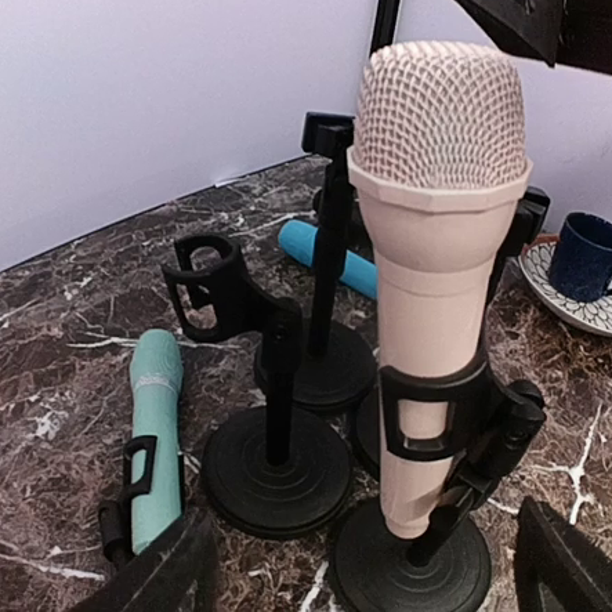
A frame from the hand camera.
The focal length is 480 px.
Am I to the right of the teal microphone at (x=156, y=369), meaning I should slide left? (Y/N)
Y.
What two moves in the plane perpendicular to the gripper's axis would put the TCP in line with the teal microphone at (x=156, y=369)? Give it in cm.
Left: 15.7 centimeters; down: 11.2 centimeters.
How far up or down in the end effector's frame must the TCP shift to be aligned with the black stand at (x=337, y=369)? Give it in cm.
Down: 14.5 centimeters.
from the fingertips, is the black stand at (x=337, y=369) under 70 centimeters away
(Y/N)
Y.
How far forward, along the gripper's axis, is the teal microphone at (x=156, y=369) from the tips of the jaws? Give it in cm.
Roughly 22.0 centimeters.
